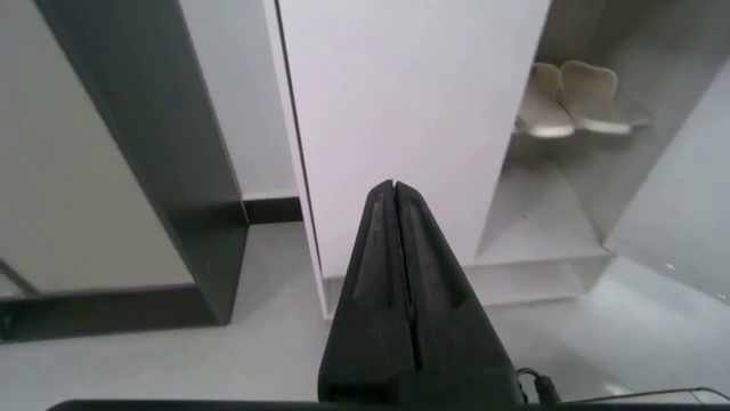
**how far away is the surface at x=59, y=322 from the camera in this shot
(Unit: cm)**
~75.9 centimetres

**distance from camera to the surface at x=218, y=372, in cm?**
~73.1 centimetres

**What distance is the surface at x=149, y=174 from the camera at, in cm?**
~51.8 centimetres

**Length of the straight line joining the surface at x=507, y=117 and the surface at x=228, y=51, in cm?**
~51.8 centimetres

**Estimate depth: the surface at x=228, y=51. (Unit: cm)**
~69.9 centimetres

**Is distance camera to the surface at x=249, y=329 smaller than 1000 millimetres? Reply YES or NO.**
YES

